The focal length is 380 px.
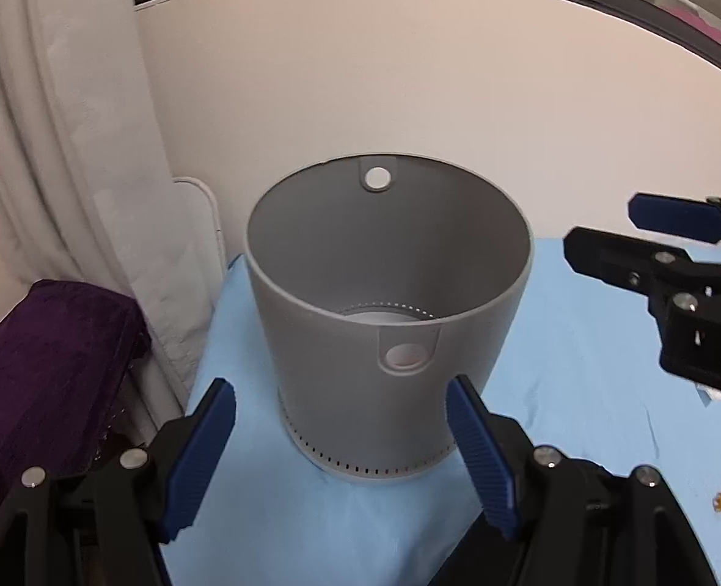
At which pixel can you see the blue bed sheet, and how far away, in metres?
[582,381], 0.481 metres

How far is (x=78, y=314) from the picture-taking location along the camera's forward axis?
1.579 feet

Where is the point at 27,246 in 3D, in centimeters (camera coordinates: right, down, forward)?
(-58.3, -8.1, 46.2)

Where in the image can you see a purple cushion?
(2, 412)

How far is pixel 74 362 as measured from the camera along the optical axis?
42.2 centimetres

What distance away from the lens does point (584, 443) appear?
41.2 centimetres

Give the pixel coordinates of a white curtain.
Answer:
(32, 137)

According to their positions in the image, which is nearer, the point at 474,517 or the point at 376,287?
the point at 474,517

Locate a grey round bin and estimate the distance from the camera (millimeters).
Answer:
(338, 369), 236 millimeters

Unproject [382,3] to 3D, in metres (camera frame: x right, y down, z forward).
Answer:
(0.038, -0.424, 0.433)

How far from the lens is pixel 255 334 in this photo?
0.55 meters

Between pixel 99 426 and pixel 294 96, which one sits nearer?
pixel 99 426

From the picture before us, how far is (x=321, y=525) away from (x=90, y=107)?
580 mm

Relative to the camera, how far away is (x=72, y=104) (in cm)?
32.1

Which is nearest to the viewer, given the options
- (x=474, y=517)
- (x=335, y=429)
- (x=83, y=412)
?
(x=335, y=429)

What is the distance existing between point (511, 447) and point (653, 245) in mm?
78

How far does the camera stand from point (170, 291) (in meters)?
0.58

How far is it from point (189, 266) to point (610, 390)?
2.330 ft

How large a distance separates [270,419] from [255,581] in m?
0.21

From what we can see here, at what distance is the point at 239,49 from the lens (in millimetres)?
466

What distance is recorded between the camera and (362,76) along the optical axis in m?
0.51
